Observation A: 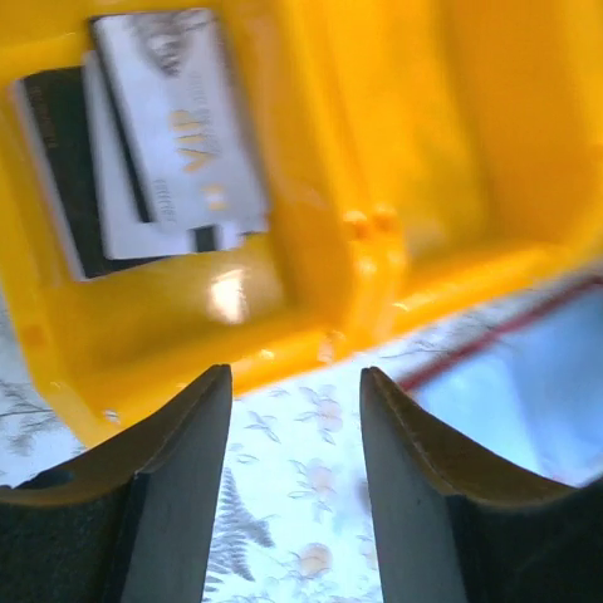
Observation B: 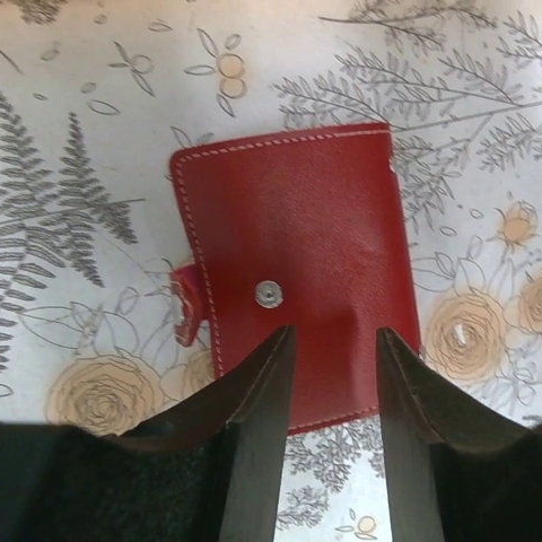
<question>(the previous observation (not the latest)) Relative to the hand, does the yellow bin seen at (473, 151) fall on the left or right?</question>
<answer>right</answer>
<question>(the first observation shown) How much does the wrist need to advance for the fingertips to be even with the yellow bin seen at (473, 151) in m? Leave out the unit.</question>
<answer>0.166</answer>
